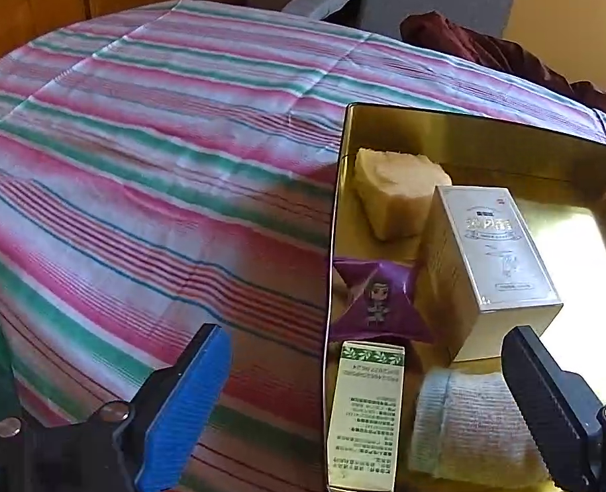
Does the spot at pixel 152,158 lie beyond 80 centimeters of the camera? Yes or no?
No
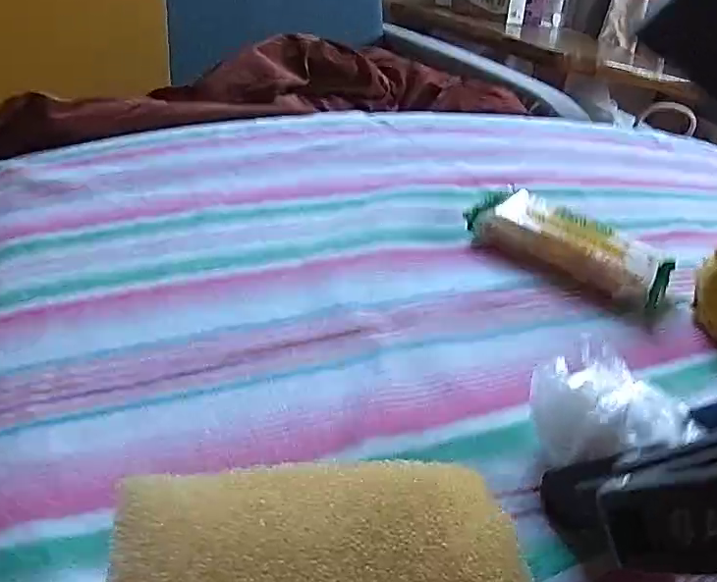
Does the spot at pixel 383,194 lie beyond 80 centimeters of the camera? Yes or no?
No
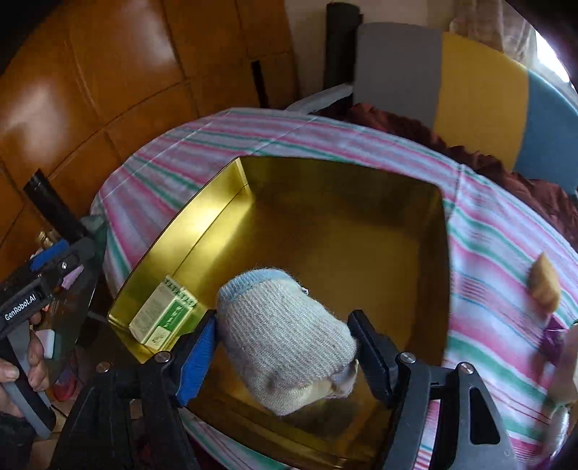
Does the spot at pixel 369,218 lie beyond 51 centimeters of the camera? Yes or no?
No
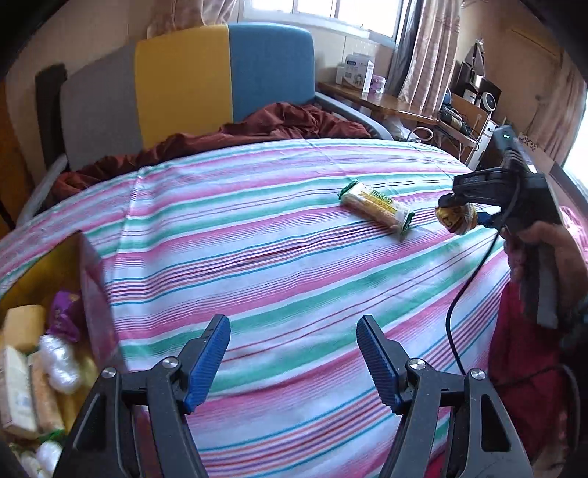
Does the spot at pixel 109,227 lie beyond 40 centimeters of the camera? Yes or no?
No
